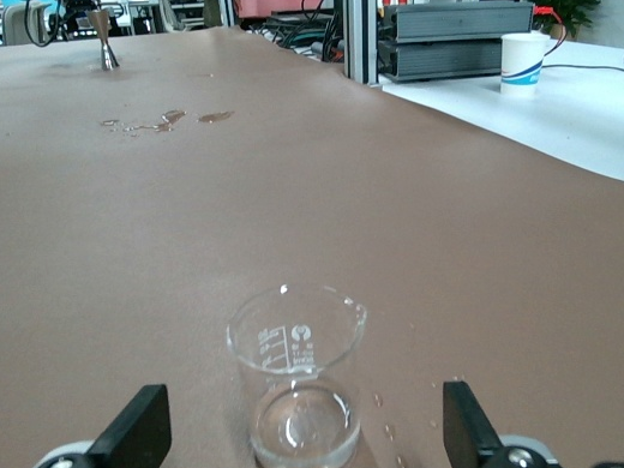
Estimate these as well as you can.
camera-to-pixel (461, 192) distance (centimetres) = 38
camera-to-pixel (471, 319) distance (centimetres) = 24
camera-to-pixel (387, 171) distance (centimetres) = 43
